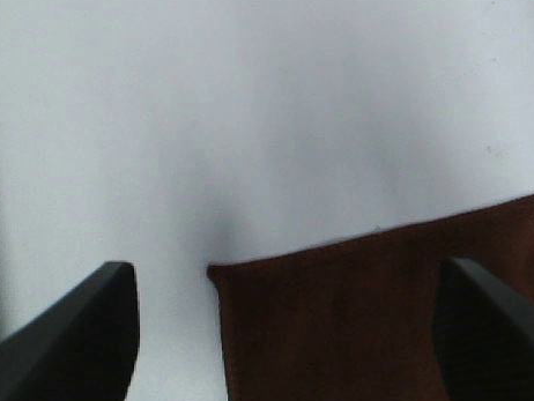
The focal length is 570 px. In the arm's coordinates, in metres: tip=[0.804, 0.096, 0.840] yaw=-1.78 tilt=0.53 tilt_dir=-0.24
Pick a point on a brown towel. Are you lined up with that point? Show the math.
Brown towel: at (332, 372)
Where the gripper would land: (273, 274)
Gap right in the picture ≈ 0.023 m
Gap up in the picture ≈ -0.038 m
Picture right, in the arm's axes = (cos(yaw), sin(yaw)) = (cos(-1.78), sin(-1.78)) = (-0.208, -0.978)
Picture up, in the arm's axes = (-sin(yaw), cos(yaw)) = (0.978, -0.208)
Move = gap right × picture right + gap up × picture up = 0.023 × (-0.208, -0.978) + (-0.038) × (0.978, -0.208) = (-0.042, -0.015) m
New position = tip + move = (0.804, 0.096) + (-0.042, -0.015) = (0.762, 0.081) m
Distance to move = √((-0.042)² + (-0.015)²) = 0.045 m
Lined up (within 0.02 m)? 0.045 ≥ 0.02, so no
